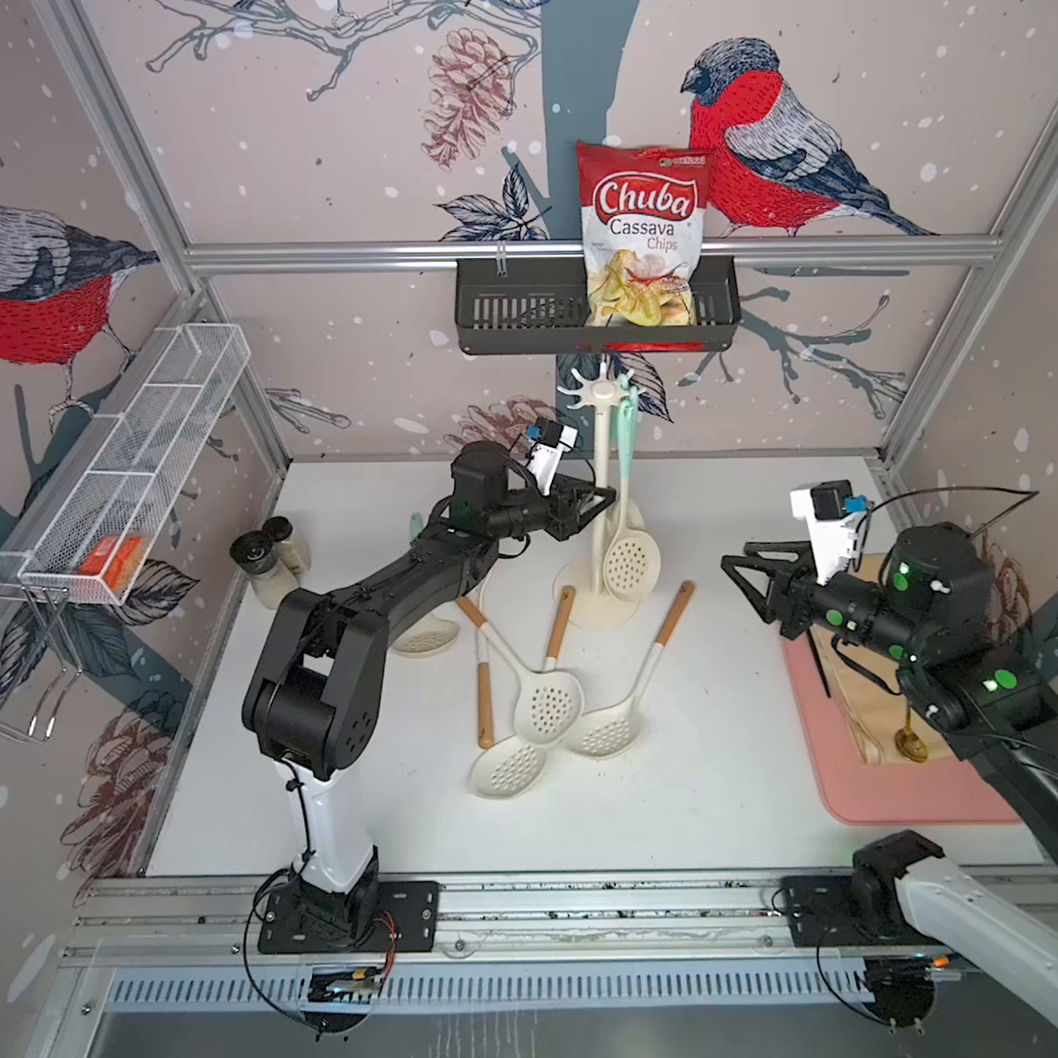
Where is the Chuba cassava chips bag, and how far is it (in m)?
(644, 209), 0.830 m
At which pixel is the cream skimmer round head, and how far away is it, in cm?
(515, 766), 84.8 cm
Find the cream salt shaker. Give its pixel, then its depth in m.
(294, 559), 1.027 m
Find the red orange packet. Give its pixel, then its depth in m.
(116, 560), 0.668 m
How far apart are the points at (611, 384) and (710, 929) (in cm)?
64.1
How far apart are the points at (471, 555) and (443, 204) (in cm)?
54.6
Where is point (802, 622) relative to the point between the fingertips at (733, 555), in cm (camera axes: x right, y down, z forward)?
4.5, 5.9, -7.4
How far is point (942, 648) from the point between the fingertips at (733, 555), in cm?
21.6
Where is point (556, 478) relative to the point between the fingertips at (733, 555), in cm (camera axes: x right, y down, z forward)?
-18.9, -8.7, 11.0
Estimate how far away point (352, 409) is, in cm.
120.0
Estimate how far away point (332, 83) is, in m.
0.806
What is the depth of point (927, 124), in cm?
84.7
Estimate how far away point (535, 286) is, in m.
0.949
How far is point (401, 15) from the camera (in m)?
0.759
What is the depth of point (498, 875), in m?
0.779
